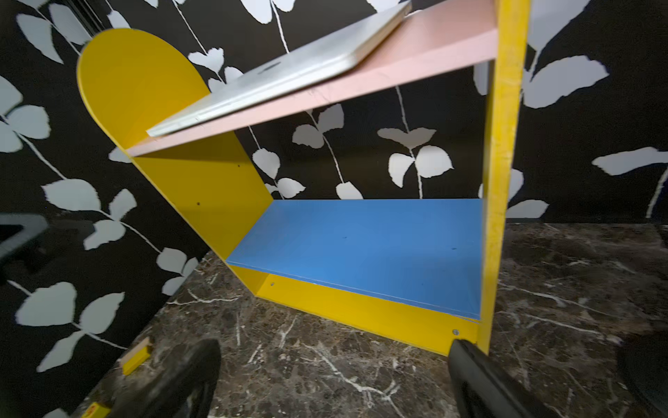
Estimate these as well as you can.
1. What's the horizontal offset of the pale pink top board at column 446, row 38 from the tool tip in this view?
2.6 inches right
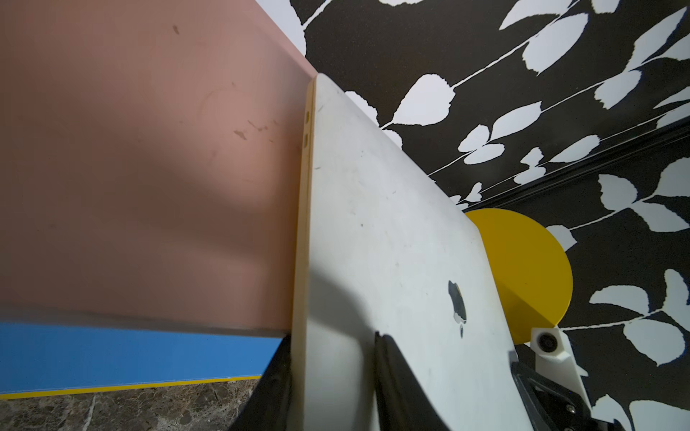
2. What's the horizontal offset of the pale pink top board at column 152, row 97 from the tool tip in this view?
2.7 inches left
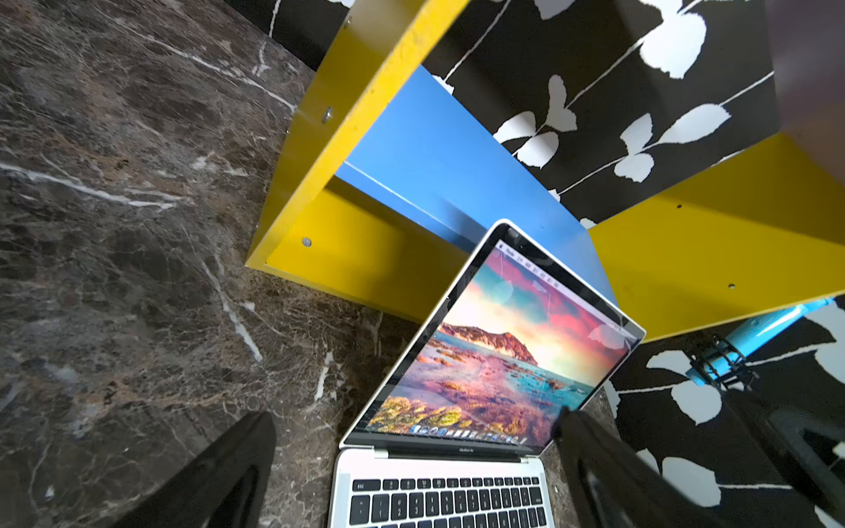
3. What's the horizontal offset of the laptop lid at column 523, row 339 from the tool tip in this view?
3.6 inches right
